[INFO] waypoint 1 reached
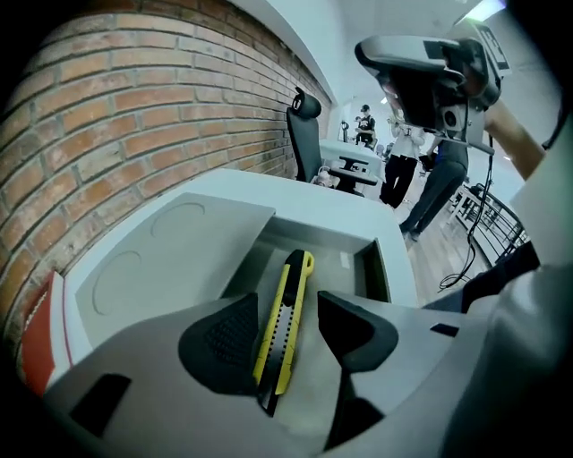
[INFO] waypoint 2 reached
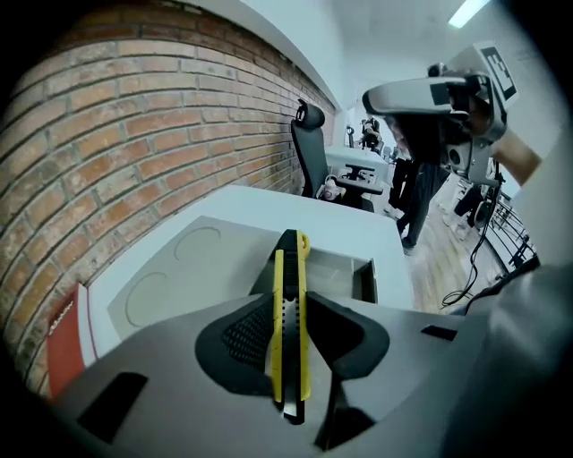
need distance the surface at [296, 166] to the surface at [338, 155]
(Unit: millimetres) ~499 millimetres
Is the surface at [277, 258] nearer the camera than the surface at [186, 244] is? yes
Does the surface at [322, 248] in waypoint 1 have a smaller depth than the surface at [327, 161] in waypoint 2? yes
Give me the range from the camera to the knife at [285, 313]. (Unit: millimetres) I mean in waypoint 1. ~108 millimetres
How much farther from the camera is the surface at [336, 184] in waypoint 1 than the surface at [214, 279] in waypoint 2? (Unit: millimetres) 863 millimetres
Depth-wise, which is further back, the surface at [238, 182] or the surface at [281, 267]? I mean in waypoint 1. the surface at [238, 182]
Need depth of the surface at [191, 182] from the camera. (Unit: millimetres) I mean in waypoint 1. ~361 millimetres
